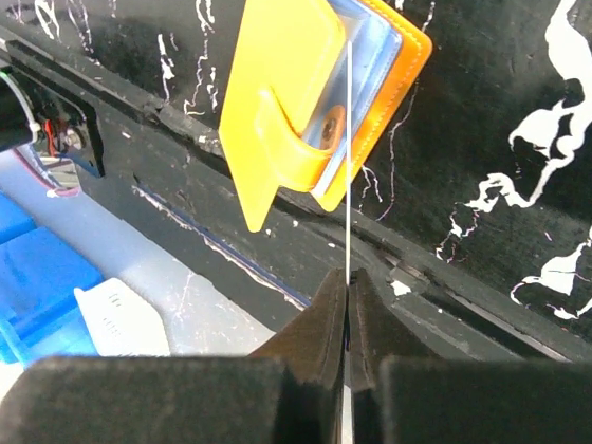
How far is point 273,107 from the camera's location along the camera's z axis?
0.569 feet

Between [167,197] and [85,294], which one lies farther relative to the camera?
[85,294]

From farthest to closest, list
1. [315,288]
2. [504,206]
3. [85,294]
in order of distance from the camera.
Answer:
[85,294]
[315,288]
[504,206]

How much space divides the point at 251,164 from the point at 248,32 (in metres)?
0.055

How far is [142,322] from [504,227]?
417 mm

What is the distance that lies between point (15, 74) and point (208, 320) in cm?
26.9

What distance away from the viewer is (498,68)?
0.152 meters

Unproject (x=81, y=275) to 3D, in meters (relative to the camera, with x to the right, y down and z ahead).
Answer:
(-0.248, 0.062, 0.570)

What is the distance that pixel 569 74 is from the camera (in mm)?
138

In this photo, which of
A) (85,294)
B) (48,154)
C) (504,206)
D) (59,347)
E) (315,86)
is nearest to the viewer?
(315,86)

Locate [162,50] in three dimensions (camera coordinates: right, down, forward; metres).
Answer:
(-0.078, -0.101, 0.280)

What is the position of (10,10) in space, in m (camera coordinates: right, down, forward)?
(-0.223, -0.167, 0.387)

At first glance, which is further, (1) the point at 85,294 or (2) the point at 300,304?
(1) the point at 85,294

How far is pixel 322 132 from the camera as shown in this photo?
0.166m

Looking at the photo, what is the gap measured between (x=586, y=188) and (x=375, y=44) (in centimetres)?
9.0

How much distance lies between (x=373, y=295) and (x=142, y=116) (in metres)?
0.293

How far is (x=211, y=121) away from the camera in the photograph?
28.0 cm

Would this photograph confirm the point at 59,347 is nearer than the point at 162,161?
No

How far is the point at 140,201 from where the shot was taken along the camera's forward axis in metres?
0.405

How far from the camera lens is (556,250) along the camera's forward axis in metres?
0.170

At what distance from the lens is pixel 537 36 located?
0.139 m

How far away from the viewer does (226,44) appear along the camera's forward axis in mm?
240

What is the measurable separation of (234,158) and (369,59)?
0.091 metres
